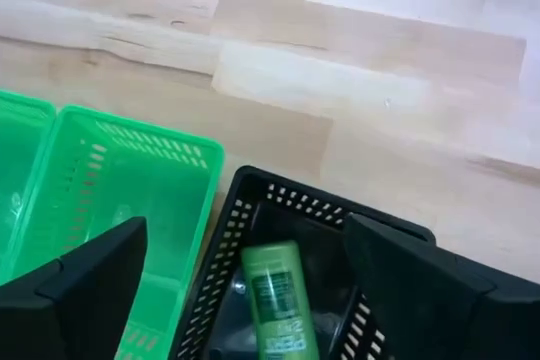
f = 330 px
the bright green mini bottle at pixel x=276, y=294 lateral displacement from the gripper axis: right: 2.3 centimetres
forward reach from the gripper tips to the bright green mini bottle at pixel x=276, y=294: 7.0 centimetres
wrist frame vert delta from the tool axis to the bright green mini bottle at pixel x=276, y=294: down: 8.3 centimetres
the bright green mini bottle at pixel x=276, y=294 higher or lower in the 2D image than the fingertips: lower
